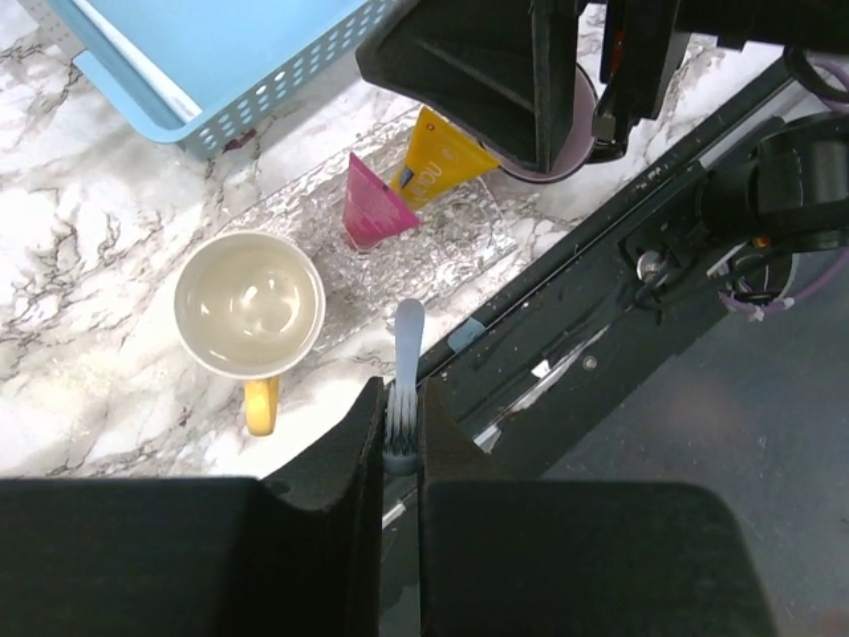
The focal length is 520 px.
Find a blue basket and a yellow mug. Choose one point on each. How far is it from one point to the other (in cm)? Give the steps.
Blue basket: at (240, 56), depth: about 36.8 cm
Yellow mug: at (248, 295), depth: about 37.1 cm
Difference in the image plane: about 17.1 cm
Depth difference = 37.1 - 36.8 = 0.3 cm
Total distance = sqrt(difference in the image plane^2 + depth difference^2) = sqrt(17.1^2 + 0.3^2) = 17.1 cm
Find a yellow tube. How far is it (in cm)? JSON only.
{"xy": [443, 158], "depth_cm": 27.6}
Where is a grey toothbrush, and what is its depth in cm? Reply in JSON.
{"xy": [402, 405], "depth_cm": 13.0}
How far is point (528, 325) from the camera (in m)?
0.429
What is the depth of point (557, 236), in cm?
43.1
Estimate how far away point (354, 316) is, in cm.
39.6
